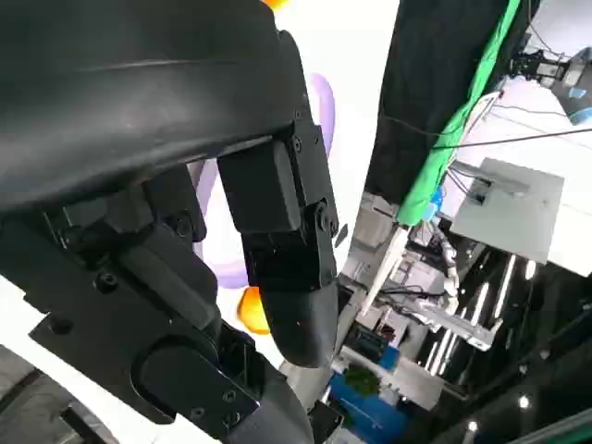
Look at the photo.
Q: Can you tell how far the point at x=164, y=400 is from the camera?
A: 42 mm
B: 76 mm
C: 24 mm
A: B
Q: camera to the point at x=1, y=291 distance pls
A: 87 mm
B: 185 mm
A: B
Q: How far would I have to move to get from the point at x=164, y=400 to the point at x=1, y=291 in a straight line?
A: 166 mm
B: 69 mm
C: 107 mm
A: A
